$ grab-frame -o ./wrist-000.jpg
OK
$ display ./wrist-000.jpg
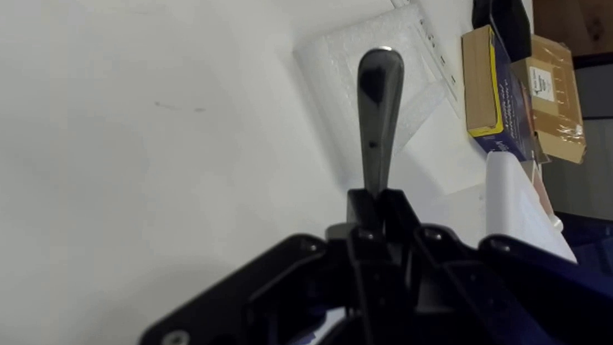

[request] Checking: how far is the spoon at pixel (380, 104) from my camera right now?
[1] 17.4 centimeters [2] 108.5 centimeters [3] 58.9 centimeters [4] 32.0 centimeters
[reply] [1]
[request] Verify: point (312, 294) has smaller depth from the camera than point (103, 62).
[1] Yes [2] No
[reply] [1]
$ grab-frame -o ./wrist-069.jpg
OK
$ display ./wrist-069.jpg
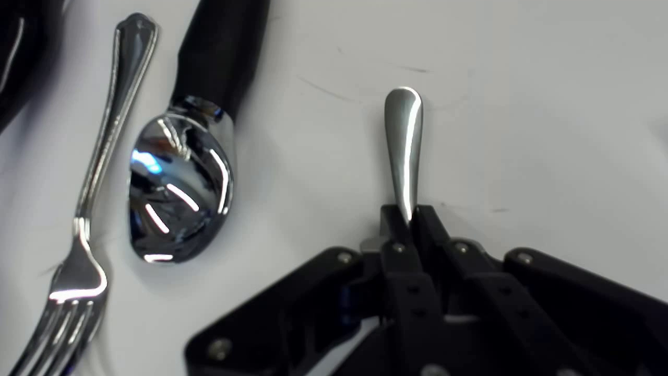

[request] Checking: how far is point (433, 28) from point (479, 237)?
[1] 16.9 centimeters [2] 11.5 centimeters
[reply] [2]
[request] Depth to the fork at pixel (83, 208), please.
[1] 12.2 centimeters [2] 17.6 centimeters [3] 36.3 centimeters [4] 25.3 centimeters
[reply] [2]
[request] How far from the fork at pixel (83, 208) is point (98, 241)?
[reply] 1.7 centimeters
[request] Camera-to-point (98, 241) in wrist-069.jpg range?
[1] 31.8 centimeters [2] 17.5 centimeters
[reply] [2]
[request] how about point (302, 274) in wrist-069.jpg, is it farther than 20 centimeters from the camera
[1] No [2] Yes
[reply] [1]
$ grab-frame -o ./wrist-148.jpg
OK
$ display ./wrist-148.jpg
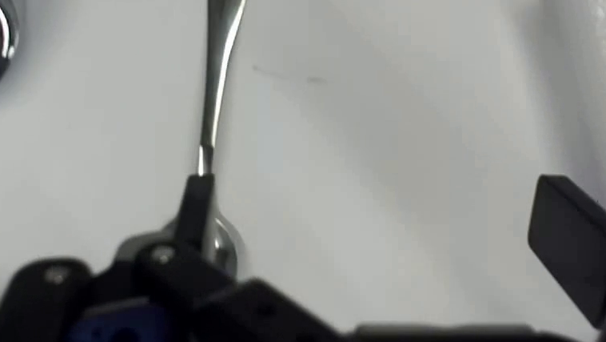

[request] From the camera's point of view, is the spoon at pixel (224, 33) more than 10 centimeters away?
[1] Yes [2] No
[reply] [1]
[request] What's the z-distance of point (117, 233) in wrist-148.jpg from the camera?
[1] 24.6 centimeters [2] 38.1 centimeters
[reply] [1]
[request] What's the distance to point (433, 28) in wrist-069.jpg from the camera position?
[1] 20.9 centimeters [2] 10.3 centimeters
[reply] [1]
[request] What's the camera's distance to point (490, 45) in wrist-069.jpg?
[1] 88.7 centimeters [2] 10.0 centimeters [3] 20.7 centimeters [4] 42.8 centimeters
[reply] [3]
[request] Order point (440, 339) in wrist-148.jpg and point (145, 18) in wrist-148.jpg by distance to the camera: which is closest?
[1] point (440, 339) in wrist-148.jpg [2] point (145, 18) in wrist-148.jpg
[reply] [1]
